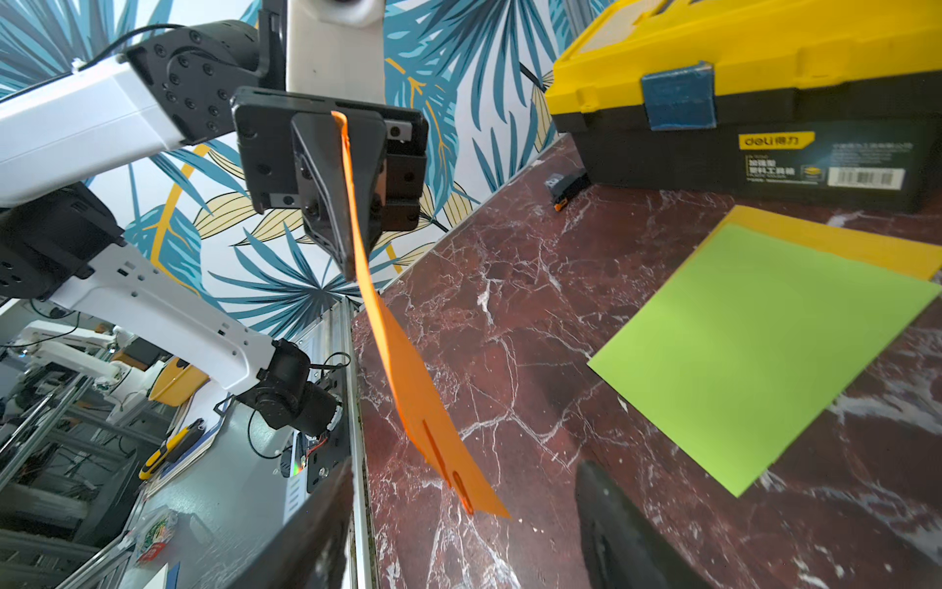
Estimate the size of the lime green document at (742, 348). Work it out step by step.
Actual size ~ 20.9 cm
Opposite edges: (661, 431), (834, 255)
Apparent size = sqrt((834 - 661)**2 + (431 - 255)**2) = 247 px
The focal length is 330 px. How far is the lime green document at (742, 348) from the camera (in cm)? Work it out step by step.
Depth = focal length * actual size / apparent size = 330 * 20.9 / 247 = 27.9 cm
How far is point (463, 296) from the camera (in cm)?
54.3
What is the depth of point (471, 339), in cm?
47.3
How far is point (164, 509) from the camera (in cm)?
61.8
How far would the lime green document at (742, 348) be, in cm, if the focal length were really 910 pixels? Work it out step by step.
Depth = focal length * actual size / apparent size = 910 * 20.9 / 247 = 77.0 cm
